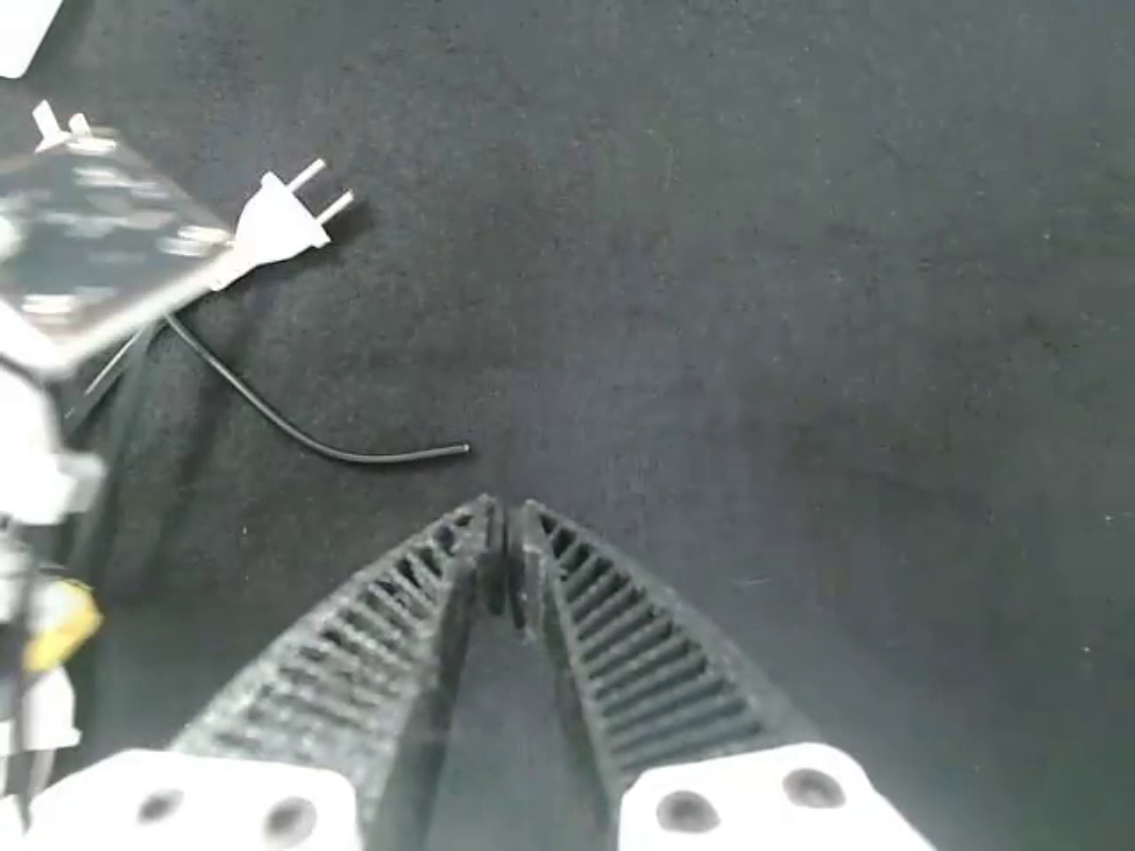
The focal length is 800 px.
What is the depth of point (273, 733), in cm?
8.3
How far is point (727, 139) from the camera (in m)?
0.26
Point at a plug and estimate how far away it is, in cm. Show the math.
Pixel: (277, 229)
Edges: (260, 188), (290, 258)
Apparent size = sqrt((290 - 260)^2 + (258 - 188)^2) = 76 px
Real size: about 2.5 cm
Depth = focal length * real size / apparent size = 800 * 2.5 / 76 = 26.3 cm
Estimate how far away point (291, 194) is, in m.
0.25
